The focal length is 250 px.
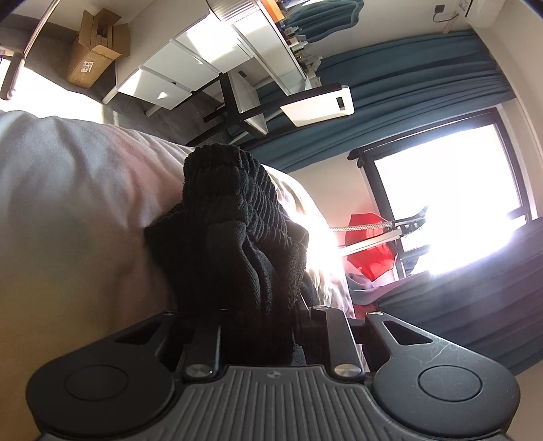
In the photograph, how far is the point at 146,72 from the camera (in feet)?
2.960

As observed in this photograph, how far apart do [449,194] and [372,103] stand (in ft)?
3.208

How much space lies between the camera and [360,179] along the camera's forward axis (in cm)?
184.9

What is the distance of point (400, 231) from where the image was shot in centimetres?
126.5

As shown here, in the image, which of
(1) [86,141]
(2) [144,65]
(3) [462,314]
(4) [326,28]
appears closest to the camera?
(1) [86,141]

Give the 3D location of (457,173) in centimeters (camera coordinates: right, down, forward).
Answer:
(152.9, -51.9, 168.6)

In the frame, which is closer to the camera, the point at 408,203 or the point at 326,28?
the point at 326,28

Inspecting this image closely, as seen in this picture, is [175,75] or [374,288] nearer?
[175,75]

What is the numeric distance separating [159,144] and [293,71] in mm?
1318

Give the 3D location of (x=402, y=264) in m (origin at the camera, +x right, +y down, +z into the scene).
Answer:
(1.044, 0.241, 1.891)

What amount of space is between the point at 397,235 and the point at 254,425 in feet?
4.596

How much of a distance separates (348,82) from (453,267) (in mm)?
1625

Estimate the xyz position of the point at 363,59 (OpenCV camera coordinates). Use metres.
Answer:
(0.732, -1.451, 1.630)

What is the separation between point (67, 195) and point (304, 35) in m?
1.840

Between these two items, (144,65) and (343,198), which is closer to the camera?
(144,65)

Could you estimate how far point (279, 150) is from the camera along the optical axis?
192.3 centimetres

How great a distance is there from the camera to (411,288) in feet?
5.116

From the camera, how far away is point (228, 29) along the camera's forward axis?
811mm

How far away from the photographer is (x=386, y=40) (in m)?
1.522

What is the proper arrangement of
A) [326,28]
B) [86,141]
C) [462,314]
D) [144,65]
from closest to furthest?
[86,141] → [144,65] → [326,28] → [462,314]

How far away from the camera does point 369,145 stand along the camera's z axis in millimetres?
1885

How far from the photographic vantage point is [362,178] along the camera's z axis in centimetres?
184.4

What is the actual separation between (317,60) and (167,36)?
3.790 feet
